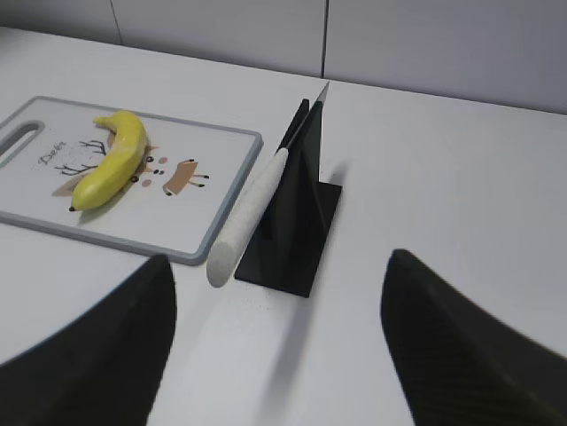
<question>how far in front of the tool tip is the handle seen at (250, 216), along the approach</question>
<answer>Around 16.7 centimeters to go.</answer>
<question>Relative to the hand, does the handle seen at (250, 216) fall on the left or right?</question>
<answer>left</answer>
